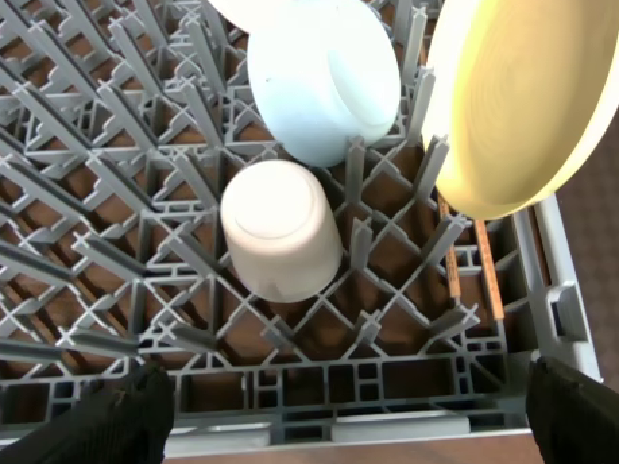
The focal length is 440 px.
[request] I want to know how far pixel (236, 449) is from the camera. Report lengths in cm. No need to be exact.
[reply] 22 centimeters, roughly.
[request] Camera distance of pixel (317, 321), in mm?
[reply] It's about 316 millimeters away.
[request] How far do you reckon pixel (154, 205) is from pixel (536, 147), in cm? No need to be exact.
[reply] They're about 27 centimeters apart.
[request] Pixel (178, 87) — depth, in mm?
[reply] Maybe 382 millimeters.
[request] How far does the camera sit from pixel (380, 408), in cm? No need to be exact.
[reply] Estimated at 29 centimeters.
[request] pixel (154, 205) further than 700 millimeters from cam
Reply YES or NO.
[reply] NO.
